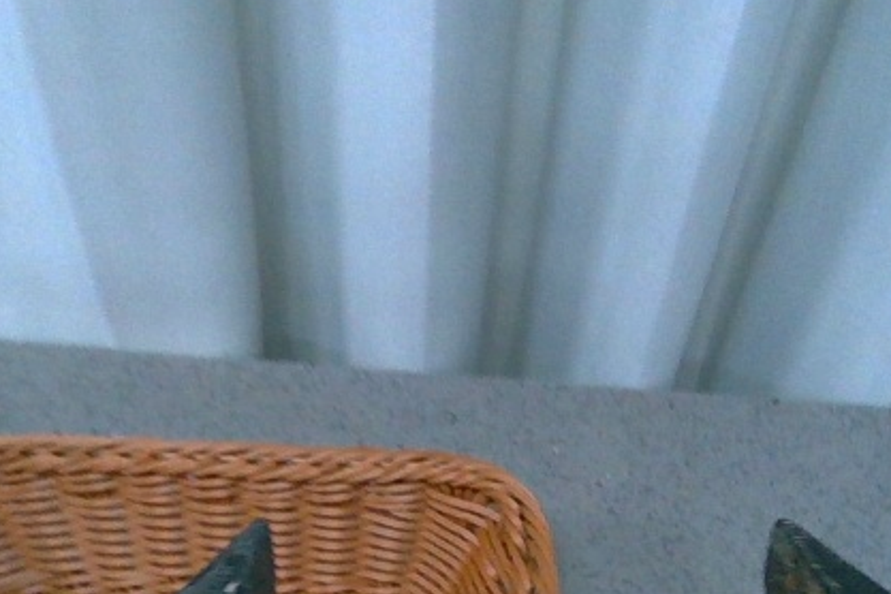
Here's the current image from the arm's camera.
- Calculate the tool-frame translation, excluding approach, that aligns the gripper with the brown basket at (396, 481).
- left: 2.3 centimeters / down: 12.7 centimeters
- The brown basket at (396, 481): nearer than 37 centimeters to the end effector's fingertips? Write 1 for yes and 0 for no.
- 1
